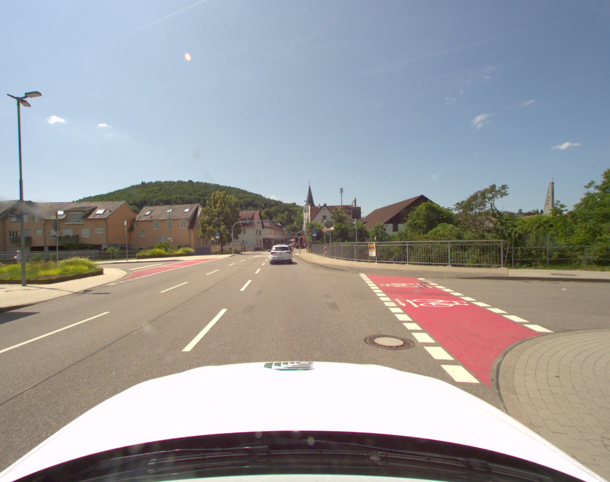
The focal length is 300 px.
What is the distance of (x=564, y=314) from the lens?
6.87 metres

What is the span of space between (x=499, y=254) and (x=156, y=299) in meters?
16.4

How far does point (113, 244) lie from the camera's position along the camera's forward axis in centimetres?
5058

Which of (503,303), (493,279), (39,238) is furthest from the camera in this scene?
(39,238)

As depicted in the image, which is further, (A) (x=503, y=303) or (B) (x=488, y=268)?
(B) (x=488, y=268)

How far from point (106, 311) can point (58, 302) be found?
3.14m

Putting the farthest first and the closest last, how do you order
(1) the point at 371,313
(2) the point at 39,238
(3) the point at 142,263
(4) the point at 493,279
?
(2) the point at 39,238, (3) the point at 142,263, (4) the point at 493,279, (1) the point at 371,313

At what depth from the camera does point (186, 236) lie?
53.5m

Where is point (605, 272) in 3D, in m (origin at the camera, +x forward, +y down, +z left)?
(12.66, 1.23, -11.59)

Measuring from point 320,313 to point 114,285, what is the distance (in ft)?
33.0

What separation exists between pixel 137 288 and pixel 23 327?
17.3 ft

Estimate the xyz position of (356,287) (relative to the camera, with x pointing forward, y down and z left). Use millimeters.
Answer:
(10712, 1591, -1723)

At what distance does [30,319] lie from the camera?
6622 mm

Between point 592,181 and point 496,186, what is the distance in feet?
88.3

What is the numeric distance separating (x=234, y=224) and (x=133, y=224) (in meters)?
20.1

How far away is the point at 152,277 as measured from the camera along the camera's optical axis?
15.3 m

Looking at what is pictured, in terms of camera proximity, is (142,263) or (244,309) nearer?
(244,309)

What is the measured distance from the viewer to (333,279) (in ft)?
41.9

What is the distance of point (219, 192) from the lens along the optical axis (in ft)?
174

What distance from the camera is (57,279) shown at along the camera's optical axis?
13423mm

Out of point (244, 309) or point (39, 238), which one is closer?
point (244, 309)

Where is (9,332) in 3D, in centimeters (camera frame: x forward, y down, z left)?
(549, 177, 580)

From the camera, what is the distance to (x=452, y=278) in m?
12.7
